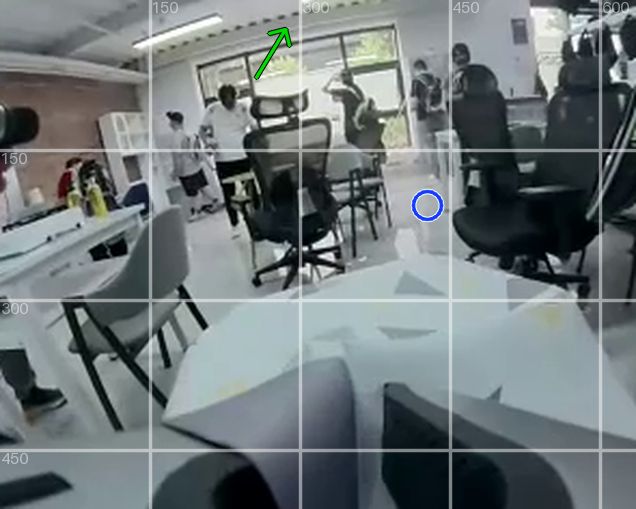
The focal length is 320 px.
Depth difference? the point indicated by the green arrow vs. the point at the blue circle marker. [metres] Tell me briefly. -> The point indicated by the green arrow sits 1.02 m further back.
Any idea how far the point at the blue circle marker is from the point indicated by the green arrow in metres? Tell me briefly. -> Close to 3.40 m.
